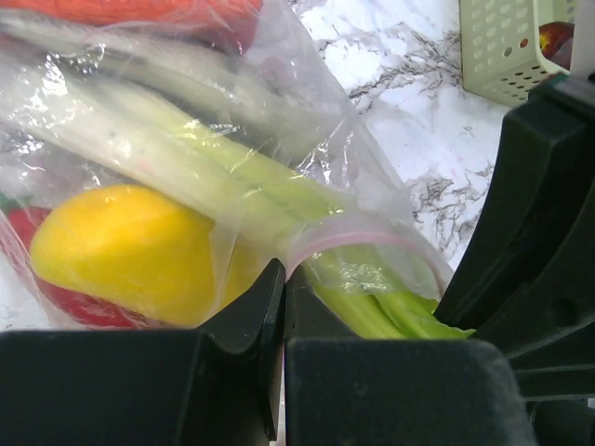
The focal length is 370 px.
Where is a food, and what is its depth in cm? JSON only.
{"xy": [121, 243], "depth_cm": 17.1}
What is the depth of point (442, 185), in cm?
36.3
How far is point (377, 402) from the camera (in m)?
0.030
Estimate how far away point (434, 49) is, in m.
0.375
